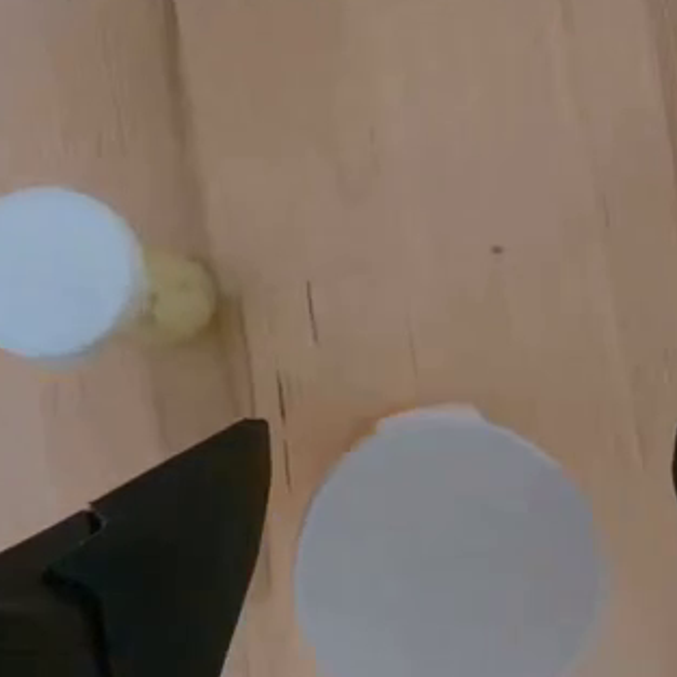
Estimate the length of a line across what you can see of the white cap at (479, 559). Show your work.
Physical size ~ 4.3 cm
Edge pixels: (297, 559), (602, 559)
Size in pixels = 602 - 297 = 305 px
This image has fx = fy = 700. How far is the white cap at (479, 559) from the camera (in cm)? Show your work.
Distance from the camera = focal length * physical size / size in pixels = 700 * 4.3 / 305 = 9.9 cm
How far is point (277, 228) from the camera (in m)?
0.169
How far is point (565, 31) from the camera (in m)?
0.173
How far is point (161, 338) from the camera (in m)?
0.155
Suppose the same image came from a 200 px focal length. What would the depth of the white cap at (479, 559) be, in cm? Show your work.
Distance from the camera = focal length * physical size / size in pixels = 200 * 4.3 / 305 = 2.8 cm
